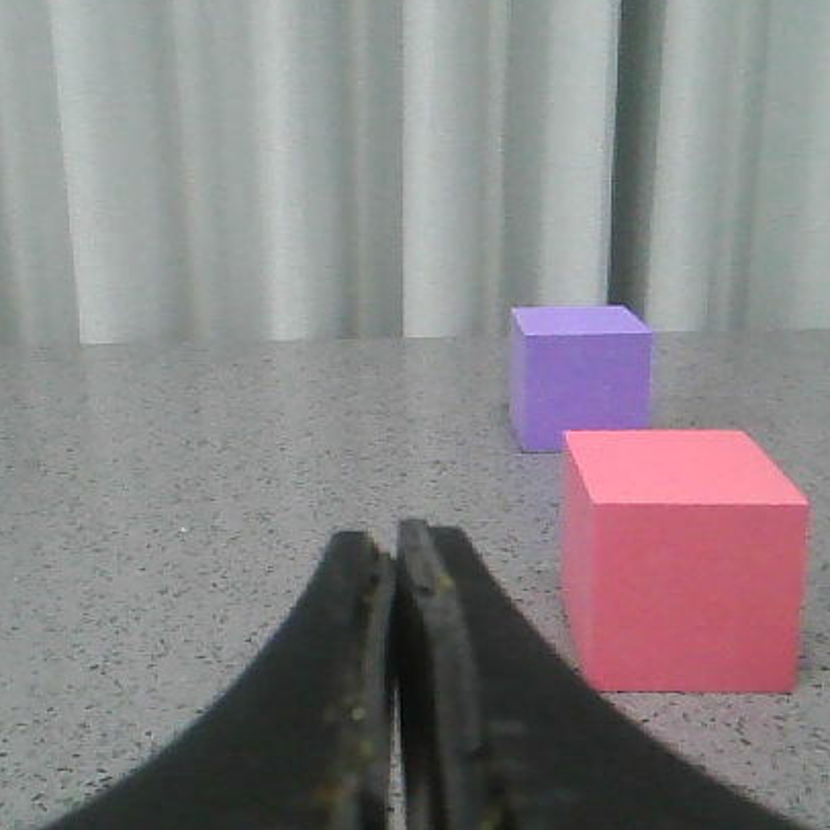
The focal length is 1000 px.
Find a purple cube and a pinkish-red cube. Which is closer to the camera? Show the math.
Purple cube: at (579, 360), depth ≈ 47.7 cm
Pinkish-red cube: at (683, 520), depth ≈ 28.2 cm
Depths: 28.2 < 47.7
Answer: pinkish-red cube
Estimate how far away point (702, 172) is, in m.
0.70
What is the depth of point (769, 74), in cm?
71.0
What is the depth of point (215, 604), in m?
0.35
